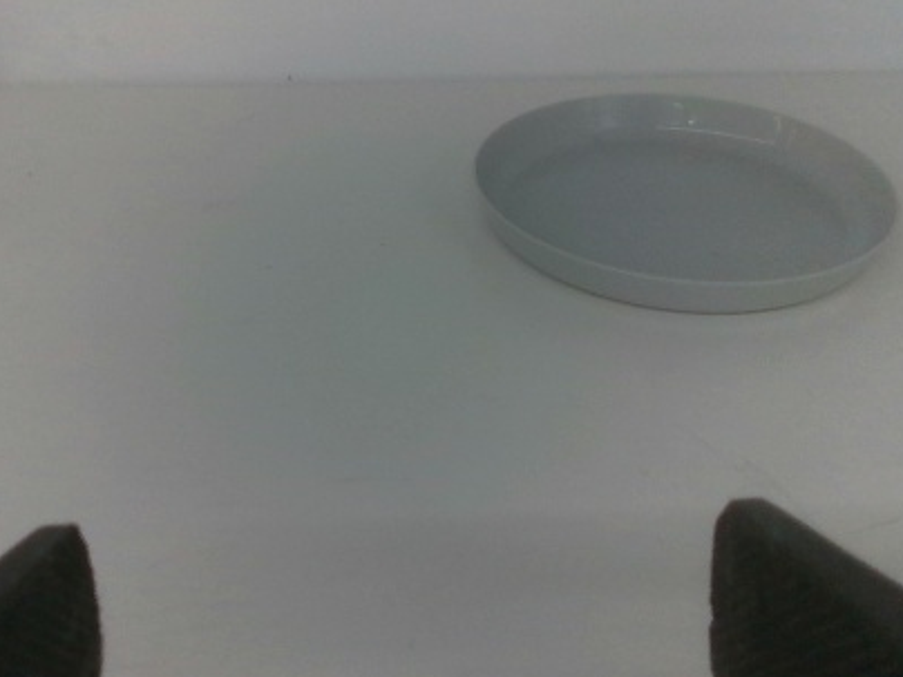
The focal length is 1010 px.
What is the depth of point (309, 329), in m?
0.402
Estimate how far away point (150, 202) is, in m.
0.492
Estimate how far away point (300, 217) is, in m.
0.478
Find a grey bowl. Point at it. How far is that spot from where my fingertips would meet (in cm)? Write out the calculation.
Where the fingertips would meet: at (422, 574), depth ≈ 11.9 cm
Grey bowl: at (689, 204), depth ≈ 48.5 cm
Forward = object depth - fingertip depth = 48.5 - 11.9 = 36.6 cm
Right of the fingertips ≈ 13.9 cm
Down from the fingertips ≈ -8.9 cm
Distance = √(forward² + right² + down²) = √(36.6² + 13.9² + (-8.9)²) = 40.1 cm
